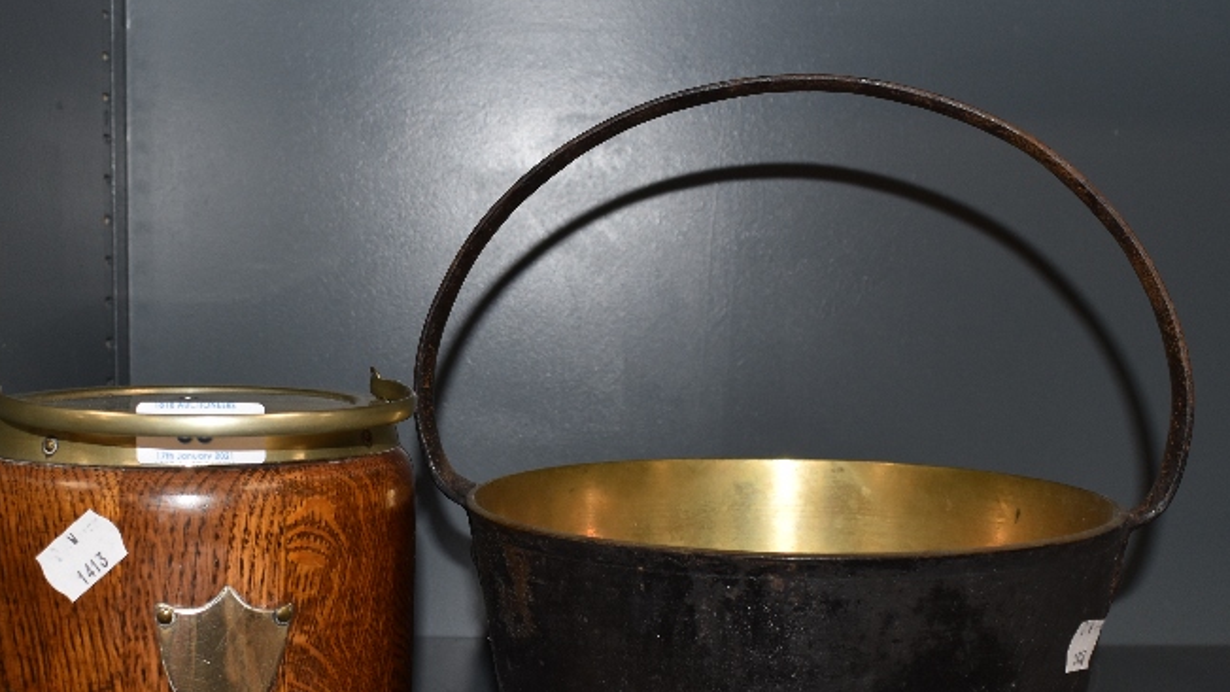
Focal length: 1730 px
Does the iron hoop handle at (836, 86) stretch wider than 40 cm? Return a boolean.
False
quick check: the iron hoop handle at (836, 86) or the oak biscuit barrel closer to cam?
oak biscuit barrel
